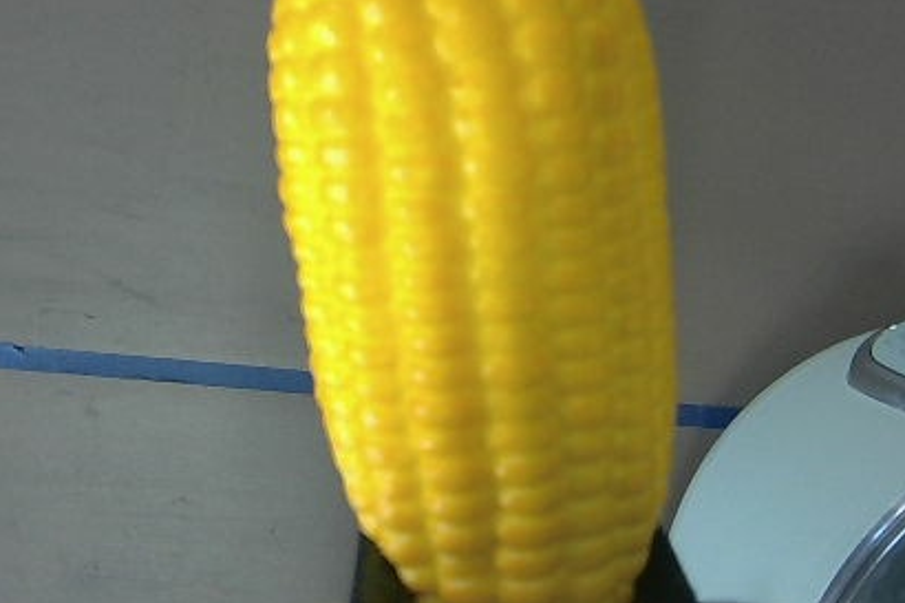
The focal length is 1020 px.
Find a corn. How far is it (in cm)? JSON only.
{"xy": [466, 91], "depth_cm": 11.3}
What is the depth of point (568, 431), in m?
0.122
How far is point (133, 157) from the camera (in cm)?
41.7
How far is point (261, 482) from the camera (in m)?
0.430
